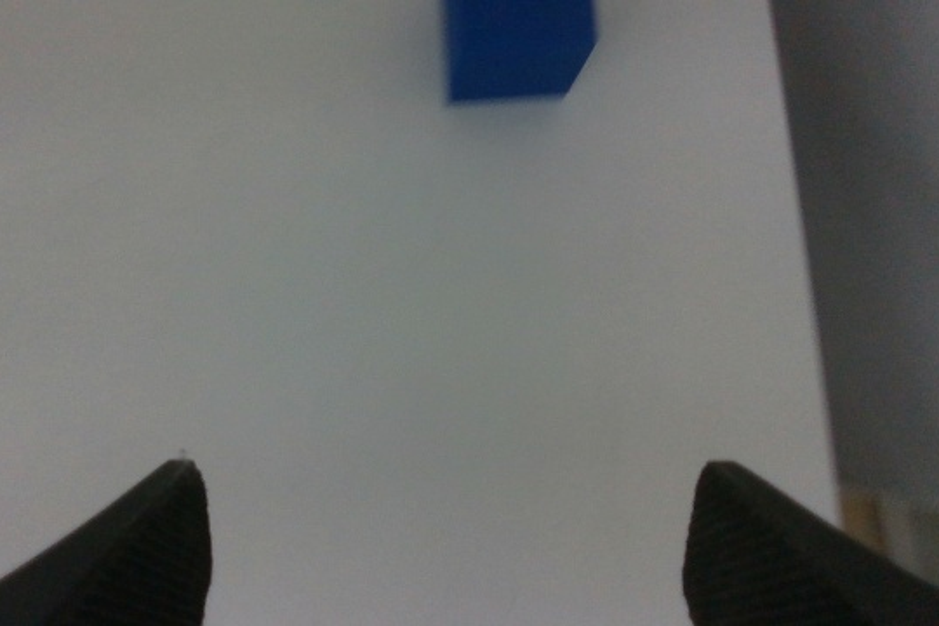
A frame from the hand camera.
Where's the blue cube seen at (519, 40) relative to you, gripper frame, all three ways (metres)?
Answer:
Right 0.032 m / up 0.064 m / forward 0.189 m.
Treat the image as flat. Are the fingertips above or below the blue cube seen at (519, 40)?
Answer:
Below.
